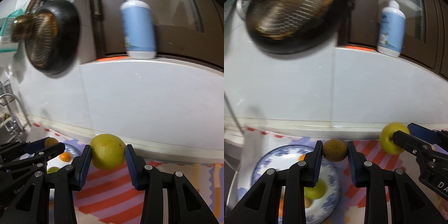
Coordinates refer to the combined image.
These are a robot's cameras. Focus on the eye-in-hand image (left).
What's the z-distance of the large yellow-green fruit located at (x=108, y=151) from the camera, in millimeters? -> 103 millimeters
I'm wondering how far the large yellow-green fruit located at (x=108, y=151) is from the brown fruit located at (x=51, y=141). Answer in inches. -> 4.2 inches
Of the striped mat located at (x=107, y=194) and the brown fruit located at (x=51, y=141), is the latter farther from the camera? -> no
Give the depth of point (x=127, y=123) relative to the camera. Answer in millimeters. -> 248 millimeters
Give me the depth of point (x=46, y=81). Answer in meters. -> 0.286 meters
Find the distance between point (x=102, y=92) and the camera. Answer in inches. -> 9.1 inches
